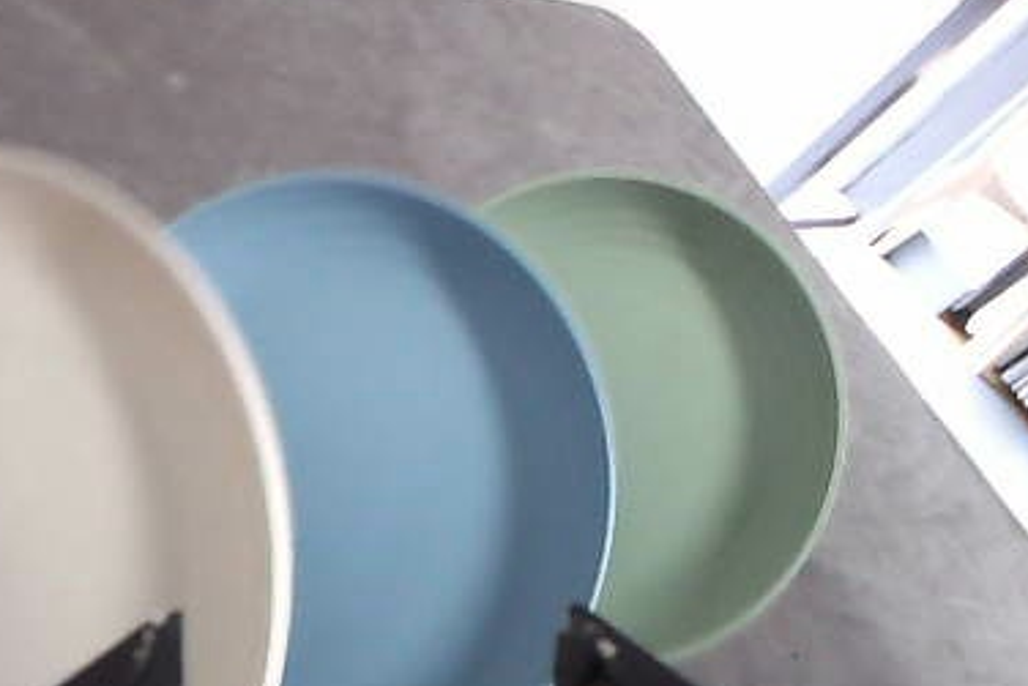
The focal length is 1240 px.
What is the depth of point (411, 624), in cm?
38.2
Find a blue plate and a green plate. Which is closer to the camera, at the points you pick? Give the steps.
Blue plate: at (436, 397), depth ≈ 39.5 cm
Green plate: at (701, 323), depth ≈ 50.3 cm
Depths: 39.5 < 50.3
Answer: blue plate
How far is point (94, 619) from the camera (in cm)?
30.0
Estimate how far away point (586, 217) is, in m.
0.512
